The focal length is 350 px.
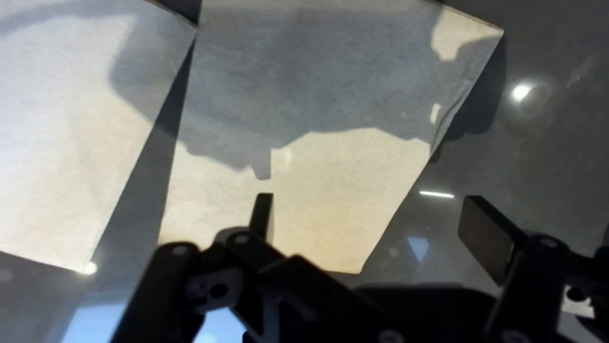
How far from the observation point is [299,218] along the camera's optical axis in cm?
21.0

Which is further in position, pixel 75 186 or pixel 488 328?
pixel 75 186

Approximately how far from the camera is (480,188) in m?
0.214

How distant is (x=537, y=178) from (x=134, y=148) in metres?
0.232

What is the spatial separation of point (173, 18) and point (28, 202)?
0.123m

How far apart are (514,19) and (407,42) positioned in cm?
5.1

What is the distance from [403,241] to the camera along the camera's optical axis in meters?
0.231

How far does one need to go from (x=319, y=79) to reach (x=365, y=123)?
34 millimetres

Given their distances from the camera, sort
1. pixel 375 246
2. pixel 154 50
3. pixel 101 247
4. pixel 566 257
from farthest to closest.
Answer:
pixel 375 246 → pixel 101 247 → pixel 154 50 → pixel 566 257

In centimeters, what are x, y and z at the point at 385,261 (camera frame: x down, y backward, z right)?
(6.1, -23.9, 5.4)

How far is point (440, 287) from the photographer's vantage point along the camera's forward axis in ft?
0.319

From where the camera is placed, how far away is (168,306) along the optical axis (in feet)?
0.277

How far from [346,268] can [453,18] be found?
0.162 metres

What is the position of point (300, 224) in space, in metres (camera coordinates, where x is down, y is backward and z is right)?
(0.031, -0.212, -0.003)

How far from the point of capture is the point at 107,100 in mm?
158

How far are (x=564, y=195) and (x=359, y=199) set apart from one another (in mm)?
137

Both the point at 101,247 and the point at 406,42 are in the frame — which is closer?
the point at 406,42

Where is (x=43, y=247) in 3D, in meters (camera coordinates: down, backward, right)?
(0.041, -0.196, -0.147)

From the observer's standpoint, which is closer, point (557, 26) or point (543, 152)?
point (557, 26)

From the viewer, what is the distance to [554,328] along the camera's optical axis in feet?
0.238

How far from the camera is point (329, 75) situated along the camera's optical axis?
16.5cm

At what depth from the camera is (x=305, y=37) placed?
0.154 metres

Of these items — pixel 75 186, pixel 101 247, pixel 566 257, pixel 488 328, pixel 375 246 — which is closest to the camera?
pixel 488 328
